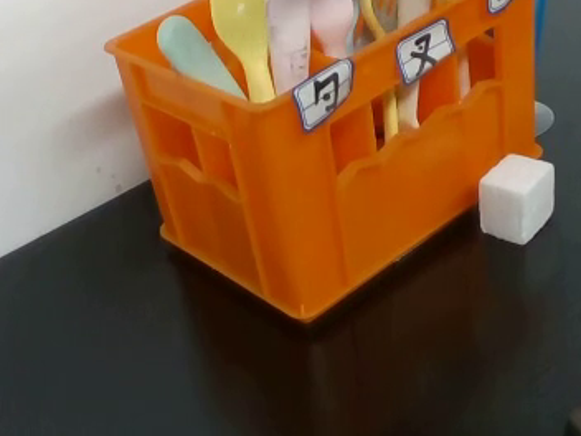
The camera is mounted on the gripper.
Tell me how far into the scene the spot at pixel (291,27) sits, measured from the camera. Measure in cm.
50.3cm
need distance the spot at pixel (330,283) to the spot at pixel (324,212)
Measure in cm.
4.4cm
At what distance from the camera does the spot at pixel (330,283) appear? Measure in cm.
52.5cm
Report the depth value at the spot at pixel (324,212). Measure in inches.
19.7in
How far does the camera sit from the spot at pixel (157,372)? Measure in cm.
51.3cm
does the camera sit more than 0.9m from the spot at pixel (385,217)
no
